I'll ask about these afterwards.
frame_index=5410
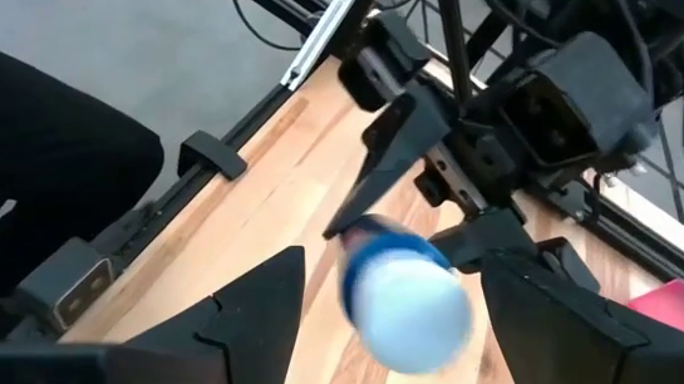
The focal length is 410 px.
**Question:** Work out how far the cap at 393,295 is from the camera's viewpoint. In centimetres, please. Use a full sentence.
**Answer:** The cap at 393,295 lies at roughly 9.3 centimetres from the camera.

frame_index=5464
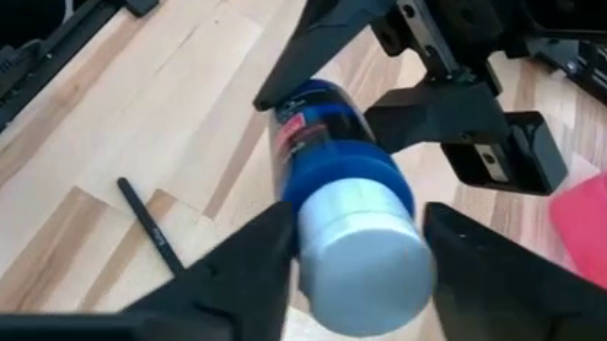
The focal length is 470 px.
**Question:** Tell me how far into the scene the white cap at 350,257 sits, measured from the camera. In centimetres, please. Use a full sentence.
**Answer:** As far as I can tell, the white cap at 350,257 is 8.9 centimetres from the camera.

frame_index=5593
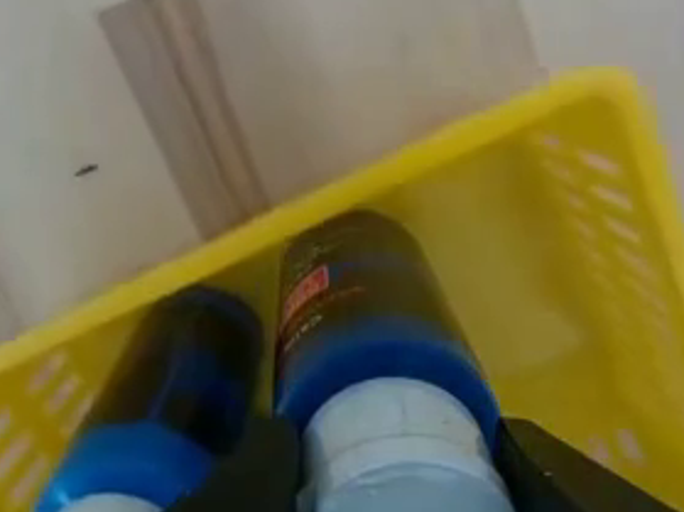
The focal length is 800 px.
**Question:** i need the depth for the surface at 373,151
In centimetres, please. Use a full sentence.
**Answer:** Seen from the camera, the surface at 373,151 lies at a depth of 18.8 centimetres.

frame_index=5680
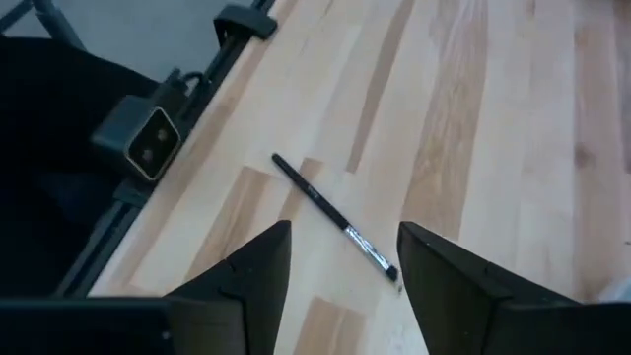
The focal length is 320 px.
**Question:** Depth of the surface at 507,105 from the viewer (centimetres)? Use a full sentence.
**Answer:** Relative to the camera, the surface at 507,105 sits at a depth of 30.5 centimetres.

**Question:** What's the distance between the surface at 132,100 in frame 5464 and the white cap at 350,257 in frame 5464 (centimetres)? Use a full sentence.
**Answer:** distance from the surface at 132,100 in frame 5464 to the white cap at 350,257 in frame 5464 is roughly 29.0 centimetres

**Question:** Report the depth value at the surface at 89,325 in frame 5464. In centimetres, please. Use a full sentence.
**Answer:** Along the camera's viewing axis, the surface at 89,325 in frame 5464 is 3.6 centimetres out.

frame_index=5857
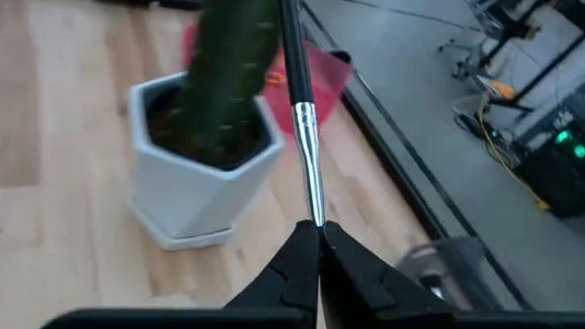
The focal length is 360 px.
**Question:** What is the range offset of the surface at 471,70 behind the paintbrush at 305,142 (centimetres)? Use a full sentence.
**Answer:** From the camera, the surface at 471,70 is more distant than the paintbrush at 305,142 by 327.3 centimetres.

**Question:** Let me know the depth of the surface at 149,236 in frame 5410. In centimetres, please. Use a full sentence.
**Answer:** The surface at 149,236 in frame 5410 sits 34.6 centimetres from the camera.

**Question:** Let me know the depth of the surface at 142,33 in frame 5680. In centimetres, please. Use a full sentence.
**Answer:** Along the camera's viewing axis, the surface at 142,33 in frame 5680 is 152.8 centimetres out.

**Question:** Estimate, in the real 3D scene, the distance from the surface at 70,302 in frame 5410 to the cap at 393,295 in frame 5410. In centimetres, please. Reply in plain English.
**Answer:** Straight-line distance, the surface at 70,302 in frame 5410 to the cap at 393,295 in frame 5410: 25.4 centimetres.

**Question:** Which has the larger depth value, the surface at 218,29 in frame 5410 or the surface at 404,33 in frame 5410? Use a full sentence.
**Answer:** Between the surface at 404,33 in frame 5410 and the surface at 218,29 in frame 5410, the one that lies farther from the camera is the surface at 218,29 in frame 5410.

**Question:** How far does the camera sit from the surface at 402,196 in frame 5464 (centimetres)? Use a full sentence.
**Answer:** From the lens, the surface at 402,196 in frame 5464 is about 10.6 centimetres away.

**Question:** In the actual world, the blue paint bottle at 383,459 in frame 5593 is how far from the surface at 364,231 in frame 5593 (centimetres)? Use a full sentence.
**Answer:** The distance from the blue paint bottle at 383,459 in frame 5593 to the surface at 364,231 in frame 5593 is 8.2 centimetres.

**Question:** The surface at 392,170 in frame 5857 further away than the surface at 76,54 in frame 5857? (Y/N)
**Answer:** Y

